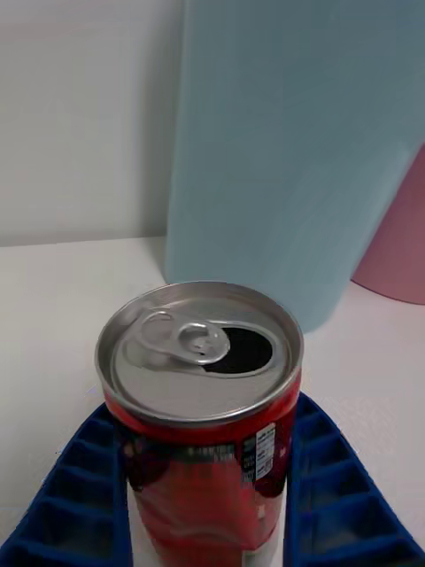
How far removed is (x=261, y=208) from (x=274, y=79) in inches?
2.50

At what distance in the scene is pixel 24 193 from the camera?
270 mm

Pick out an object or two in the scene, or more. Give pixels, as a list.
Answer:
- aluminum can [203, 416]

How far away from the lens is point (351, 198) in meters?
0.19

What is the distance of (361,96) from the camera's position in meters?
0.16

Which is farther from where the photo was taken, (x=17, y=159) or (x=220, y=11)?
(x=17, y=159)

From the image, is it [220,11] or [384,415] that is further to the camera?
[384,415]

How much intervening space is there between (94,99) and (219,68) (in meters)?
0.12

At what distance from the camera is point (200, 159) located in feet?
0.66

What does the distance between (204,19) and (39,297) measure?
19.5cm

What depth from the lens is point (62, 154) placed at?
0.861ft

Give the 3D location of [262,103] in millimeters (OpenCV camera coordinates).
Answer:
(25, -87, 166)

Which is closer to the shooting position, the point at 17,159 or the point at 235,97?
the point at 235,97

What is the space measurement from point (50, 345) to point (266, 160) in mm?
165

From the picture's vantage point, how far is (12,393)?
0.595 ft

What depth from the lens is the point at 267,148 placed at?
177mm

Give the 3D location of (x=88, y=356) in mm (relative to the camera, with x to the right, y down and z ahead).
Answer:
(-73, 43, 209)

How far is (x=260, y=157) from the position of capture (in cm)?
18.1
